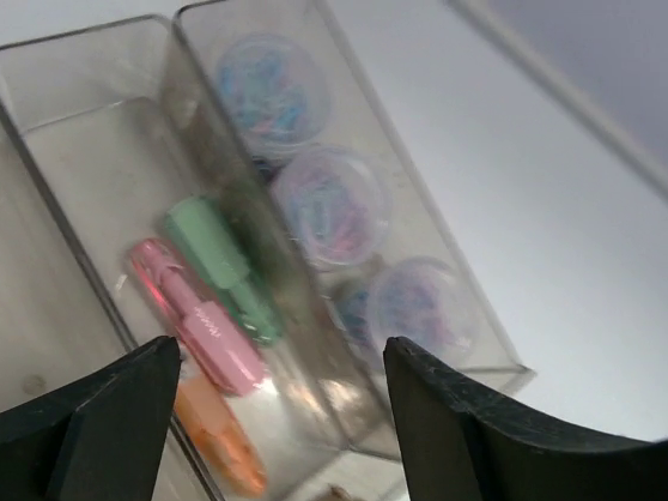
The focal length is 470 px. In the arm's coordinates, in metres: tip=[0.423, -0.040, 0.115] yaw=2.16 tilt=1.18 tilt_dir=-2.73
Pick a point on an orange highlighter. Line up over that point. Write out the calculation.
Orange highlighter: pixel (217, 434)
Where the gripper would land: (221, 368)
Error right in the picture ≈ 0.000 m
Error up in the picture ≈ -0.029 m
Picture right, in the arm's axes = (cos(yaw), sin(yaw)) = (cos(2.16), sin(2.16)) = (-0.556, 0.831)
Picture up, in the arm's axes = (-sin(yaw), cos(yaw)) = (-0.831, -0.556)
Move = error right * picture right + error up * picture up = 0.000 * (-0.556, 0.831) + (-0.029) * (-0.831, -0.556) = (0.024, 0.016) m
Goal = tip + move = (0.423, -0.040) + (0.024, 0.016) = (0.447, -0.024) m
Distance to move = sqrt(0.024^2 + 0.016^2) = 0.029 m
Lined up before moving (within 0.02 m)? 0.029 >= 0.02, so no
